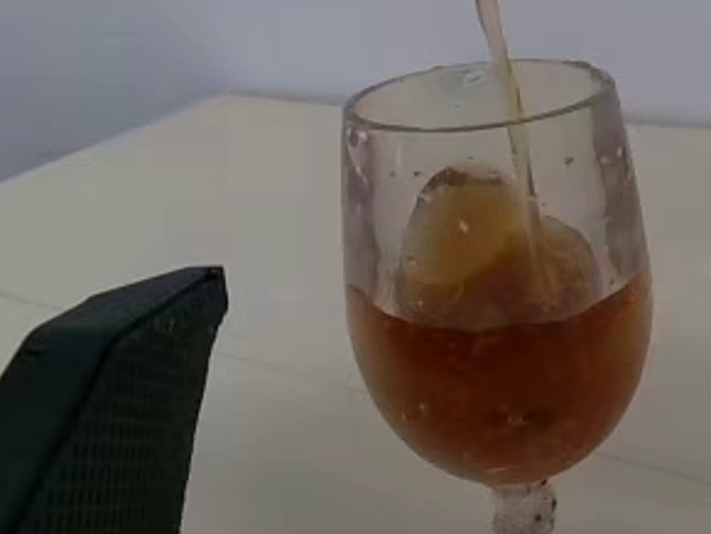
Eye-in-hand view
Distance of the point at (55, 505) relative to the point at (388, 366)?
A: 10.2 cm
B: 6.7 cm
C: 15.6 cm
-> C
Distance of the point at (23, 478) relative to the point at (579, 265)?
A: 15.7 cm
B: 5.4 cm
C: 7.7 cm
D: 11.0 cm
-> A
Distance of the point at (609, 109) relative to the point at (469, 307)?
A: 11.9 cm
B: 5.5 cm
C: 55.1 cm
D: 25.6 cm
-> B
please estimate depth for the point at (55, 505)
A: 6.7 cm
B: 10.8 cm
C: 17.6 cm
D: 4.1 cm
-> A
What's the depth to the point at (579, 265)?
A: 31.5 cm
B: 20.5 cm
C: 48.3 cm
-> B
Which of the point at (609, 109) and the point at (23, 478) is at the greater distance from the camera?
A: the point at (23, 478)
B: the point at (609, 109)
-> B
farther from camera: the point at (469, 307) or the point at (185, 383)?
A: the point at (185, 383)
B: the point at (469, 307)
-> B
